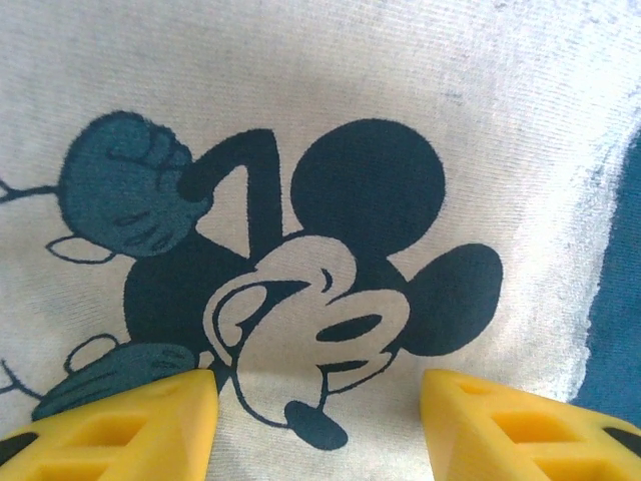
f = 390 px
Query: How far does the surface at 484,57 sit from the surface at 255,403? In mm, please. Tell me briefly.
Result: About 83 millimeters.
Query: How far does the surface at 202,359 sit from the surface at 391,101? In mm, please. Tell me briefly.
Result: About 63 millimeters.
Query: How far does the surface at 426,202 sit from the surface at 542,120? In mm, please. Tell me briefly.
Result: About 27 millimeters.
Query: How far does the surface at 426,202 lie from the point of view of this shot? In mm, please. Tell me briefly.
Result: Close to 78 millimeters.
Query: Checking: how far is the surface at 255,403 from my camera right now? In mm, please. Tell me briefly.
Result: Maybe 87 millimeters.
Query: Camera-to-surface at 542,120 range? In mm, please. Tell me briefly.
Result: 75 millimeters.
